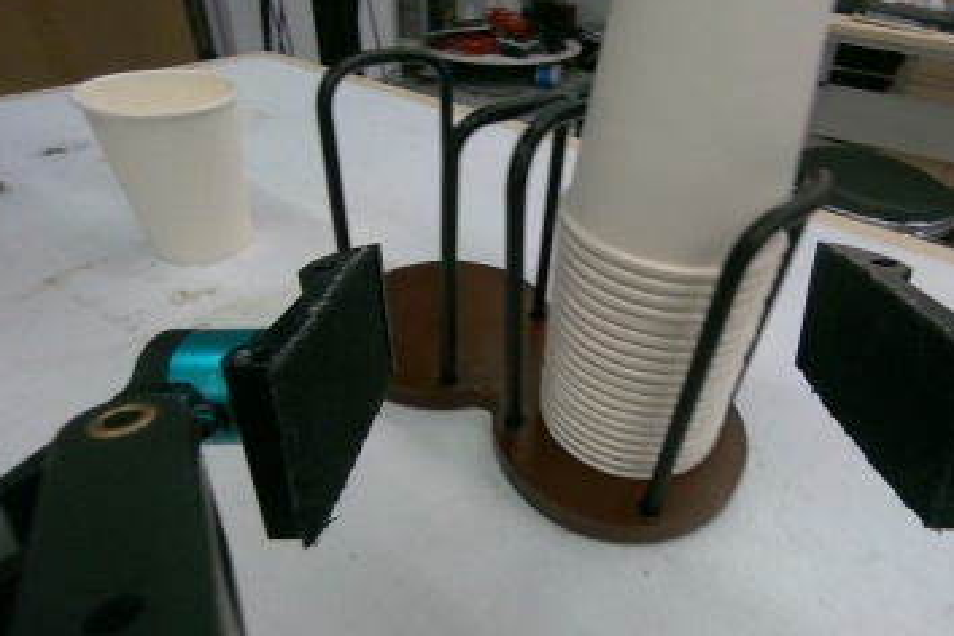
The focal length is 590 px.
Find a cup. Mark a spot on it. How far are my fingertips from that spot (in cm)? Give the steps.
Where the fingertips would meet: at (595, 346), depth ≈ 11.2 cm
Cup: at (163, 154), depth ≈ 29.0 cm
Ahead = object depth - fingertip depth = 29.0 - 11.2 = 17.8 cm
Right of the fingertips ≈ -20.1 cm
Down from the fingertips ≈ -8.5 cm
Total distance = √(ahead² + right² + down²) = √(17.8² + (-20.1)² + (-8.5)²) = 28.2 cm
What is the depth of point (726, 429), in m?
0.246
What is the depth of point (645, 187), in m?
0.163
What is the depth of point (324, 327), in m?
0.081
